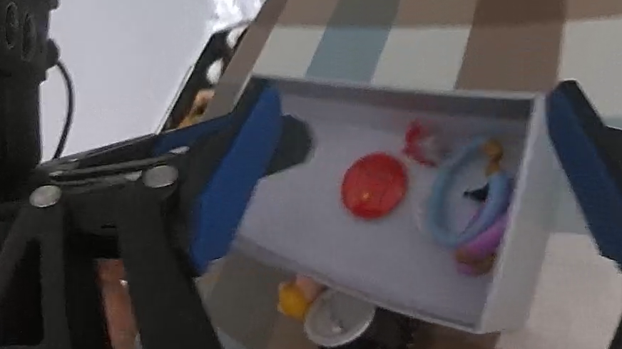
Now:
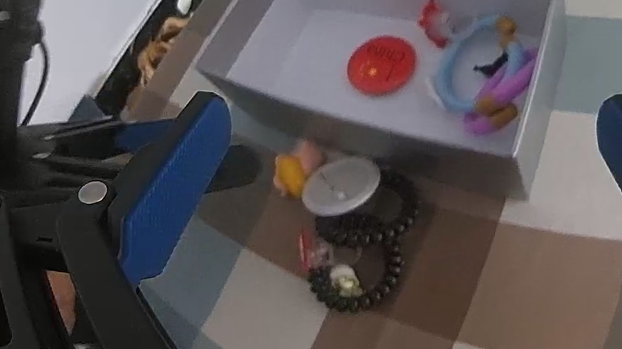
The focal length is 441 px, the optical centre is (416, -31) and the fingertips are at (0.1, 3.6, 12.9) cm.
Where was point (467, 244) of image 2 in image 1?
out of view
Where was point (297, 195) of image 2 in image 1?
[300, 323]
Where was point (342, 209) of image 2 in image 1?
[339, 341]
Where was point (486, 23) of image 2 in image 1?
[473, 148]
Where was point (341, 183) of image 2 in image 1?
[340, 312]
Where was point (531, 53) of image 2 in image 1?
[512, 189]
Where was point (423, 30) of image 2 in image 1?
[410, 153]
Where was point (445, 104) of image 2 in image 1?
[434, 239]
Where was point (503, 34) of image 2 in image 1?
[489, 161]
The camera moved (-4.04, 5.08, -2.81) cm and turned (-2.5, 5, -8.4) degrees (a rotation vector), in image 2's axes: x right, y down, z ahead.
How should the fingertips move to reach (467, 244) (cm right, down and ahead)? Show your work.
In image 1: out of view, so can't triangulate
Depth by eye ~ 17.5 cm
Right of the camera ~ 2.4 cm
Down from the camera ~ 12.8 cm
Offset = (right, down, depth) - fingertips = (2.4, 12.8, 17.5) - (0.1, 3.6, 12.9) = (2.3, 9.2, 4.6) cm
Would closing now pinch that exact spot? no
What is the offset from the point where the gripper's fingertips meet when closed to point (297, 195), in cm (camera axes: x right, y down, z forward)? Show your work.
In image 1: (300, 323)
Lens distortion: too large to triangulate
Depth by eye ~ 20.5 cm
Right of the camera ~ -6.3 cm
Down from the camera ~ 12.0 cm
Offset = (right, down, depth) - fingertips = (-6.3, 12.0, 20.5) - (0.1, 3.6, 12.9) = (-6.4, 8.4, 7.6) cm
Would closing now pinch that exact spot? no
